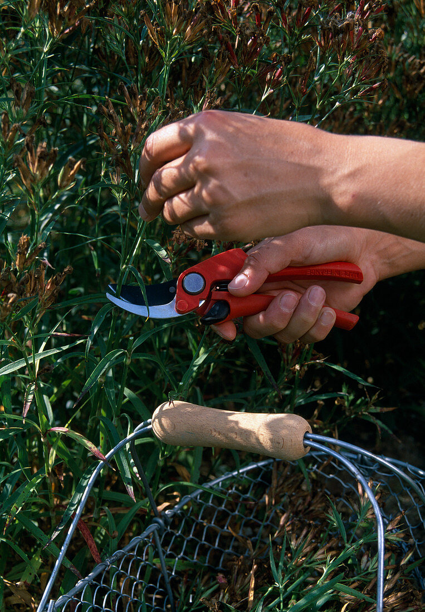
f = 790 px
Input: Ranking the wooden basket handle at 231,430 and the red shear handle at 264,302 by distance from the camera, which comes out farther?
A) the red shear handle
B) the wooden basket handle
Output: A)
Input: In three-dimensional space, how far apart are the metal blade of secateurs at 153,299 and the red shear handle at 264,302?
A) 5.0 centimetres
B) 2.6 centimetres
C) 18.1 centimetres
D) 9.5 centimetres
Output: D)
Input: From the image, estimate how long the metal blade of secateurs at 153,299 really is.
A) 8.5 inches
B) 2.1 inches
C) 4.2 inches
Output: B)
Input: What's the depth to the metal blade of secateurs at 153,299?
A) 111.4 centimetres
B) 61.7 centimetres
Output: B)
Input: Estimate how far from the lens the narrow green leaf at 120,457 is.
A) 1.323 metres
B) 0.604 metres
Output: B)
